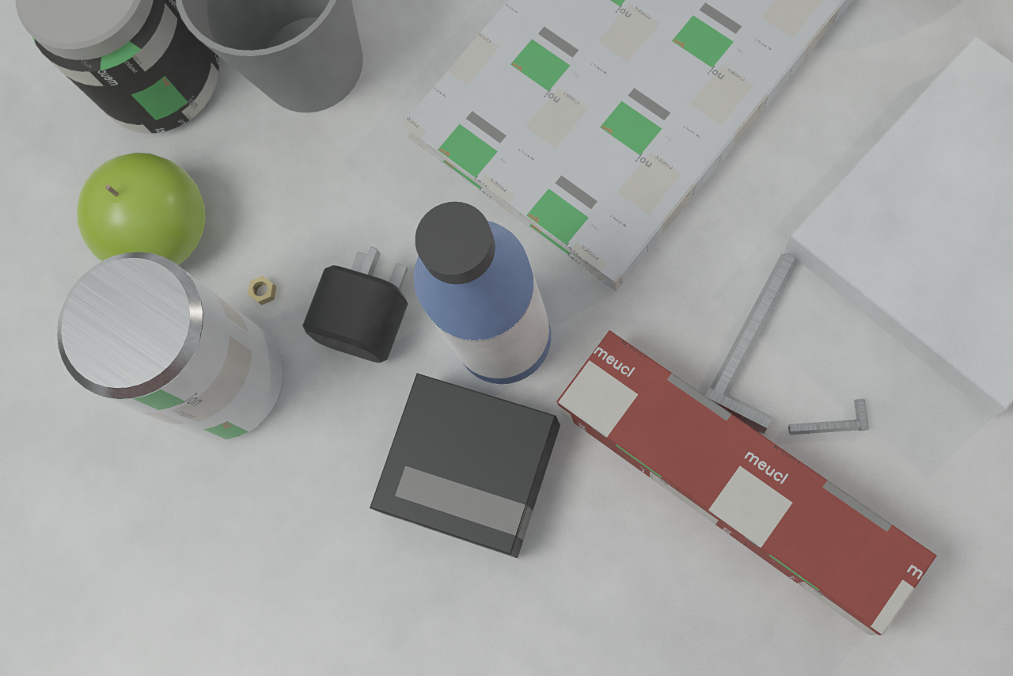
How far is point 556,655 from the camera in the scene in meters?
0.559

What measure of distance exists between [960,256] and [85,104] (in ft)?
1.591

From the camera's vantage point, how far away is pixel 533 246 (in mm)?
610

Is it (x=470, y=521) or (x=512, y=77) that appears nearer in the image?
(x=470, y=521)

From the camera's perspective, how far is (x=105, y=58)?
57.2cm

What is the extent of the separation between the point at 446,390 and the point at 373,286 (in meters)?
0.064

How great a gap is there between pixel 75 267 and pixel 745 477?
38.1 centimetres

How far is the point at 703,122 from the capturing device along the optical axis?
597 millimetres

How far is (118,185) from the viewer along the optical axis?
58.1cm

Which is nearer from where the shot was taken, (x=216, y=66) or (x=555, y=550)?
(x=555, y=550)

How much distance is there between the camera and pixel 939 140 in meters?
0.573

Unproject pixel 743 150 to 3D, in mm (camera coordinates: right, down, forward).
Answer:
(126, -99, 609)

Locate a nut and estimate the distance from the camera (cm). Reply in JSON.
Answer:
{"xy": [256, 285], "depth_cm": 62.0}

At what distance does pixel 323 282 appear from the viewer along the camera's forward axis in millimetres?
579

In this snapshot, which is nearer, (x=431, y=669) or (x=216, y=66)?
(x=431, y=669)

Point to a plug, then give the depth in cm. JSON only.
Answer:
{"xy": [358, 309], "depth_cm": 57.2}

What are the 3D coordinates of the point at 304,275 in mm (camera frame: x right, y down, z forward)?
(-109, -34, 622)

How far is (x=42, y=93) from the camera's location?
66.9cm

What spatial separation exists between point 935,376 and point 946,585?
0.101 metres
